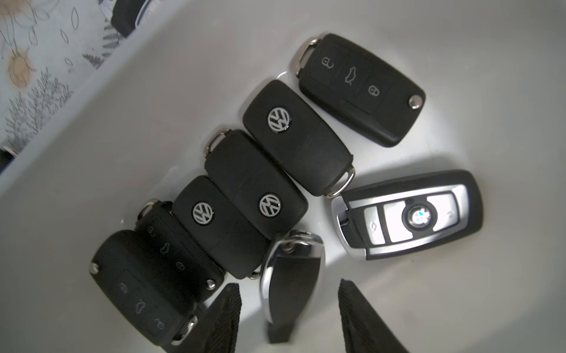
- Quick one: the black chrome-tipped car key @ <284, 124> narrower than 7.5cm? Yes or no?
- Yes.
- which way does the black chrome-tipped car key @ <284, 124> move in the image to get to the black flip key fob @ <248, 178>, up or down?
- Down.
